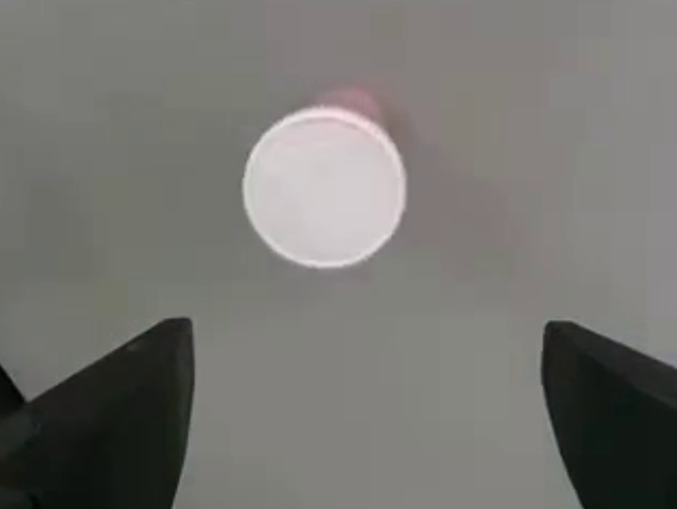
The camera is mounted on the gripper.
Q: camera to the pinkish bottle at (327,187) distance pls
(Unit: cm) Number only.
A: 13
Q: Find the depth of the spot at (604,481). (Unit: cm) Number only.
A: 9
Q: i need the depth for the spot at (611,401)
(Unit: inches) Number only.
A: 3
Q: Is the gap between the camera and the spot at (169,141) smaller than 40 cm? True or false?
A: true
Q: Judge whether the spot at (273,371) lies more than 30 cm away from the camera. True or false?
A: false
